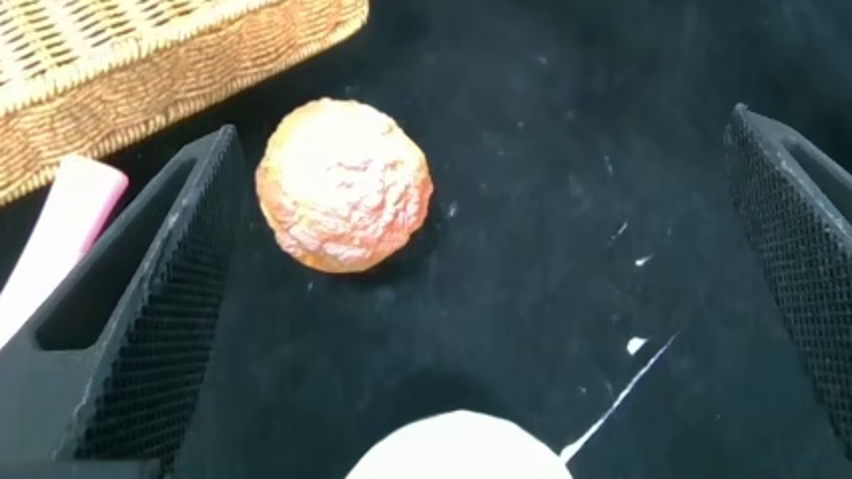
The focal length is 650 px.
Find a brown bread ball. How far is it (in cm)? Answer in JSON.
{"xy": [343, 185], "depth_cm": 25.4}
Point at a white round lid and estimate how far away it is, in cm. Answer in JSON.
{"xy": [456, 475], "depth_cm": 23.0}
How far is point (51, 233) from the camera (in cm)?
20.7
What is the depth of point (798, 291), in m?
0.097
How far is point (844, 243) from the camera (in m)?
0.085
